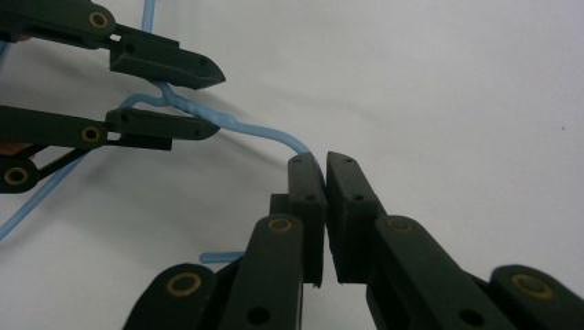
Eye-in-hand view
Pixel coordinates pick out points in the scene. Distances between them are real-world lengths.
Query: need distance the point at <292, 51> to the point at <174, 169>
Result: About 3.6 inches.
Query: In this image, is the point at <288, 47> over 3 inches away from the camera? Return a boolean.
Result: True
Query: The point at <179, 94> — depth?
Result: About 6.4 inches.
